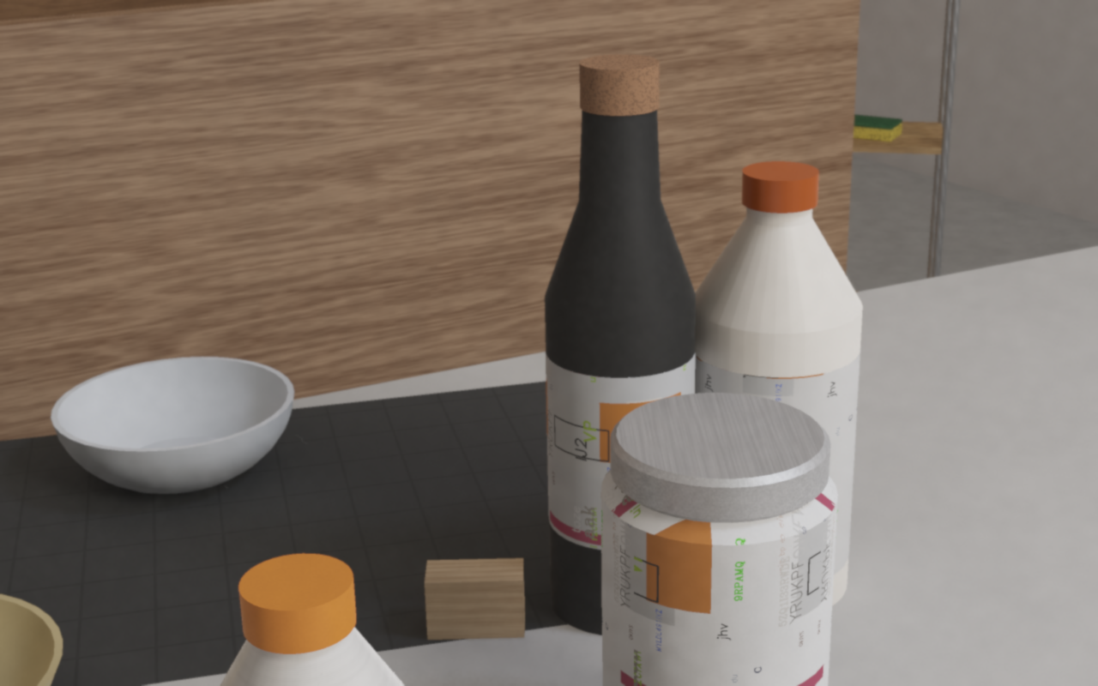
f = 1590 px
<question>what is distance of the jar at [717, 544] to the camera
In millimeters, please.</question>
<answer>485 mm.</answer>
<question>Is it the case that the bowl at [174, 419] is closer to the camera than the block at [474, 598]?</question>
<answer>Nope.</answer>
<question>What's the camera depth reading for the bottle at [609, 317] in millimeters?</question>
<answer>603 mm.</answer>
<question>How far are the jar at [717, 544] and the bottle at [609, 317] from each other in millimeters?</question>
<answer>140 mm.</answer>
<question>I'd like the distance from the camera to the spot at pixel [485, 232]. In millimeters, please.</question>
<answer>1309 mm.</answer>
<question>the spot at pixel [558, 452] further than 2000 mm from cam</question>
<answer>Nope.</answer>
